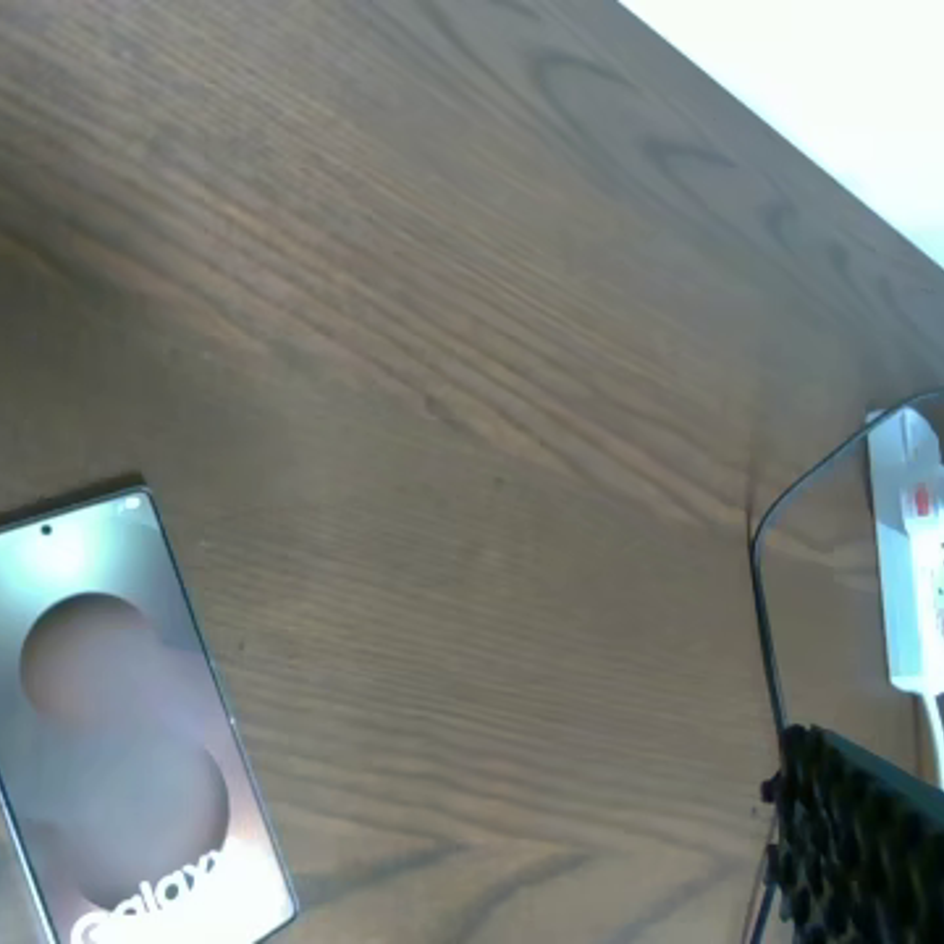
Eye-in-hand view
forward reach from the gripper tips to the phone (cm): 14.2
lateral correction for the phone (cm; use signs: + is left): 8.9
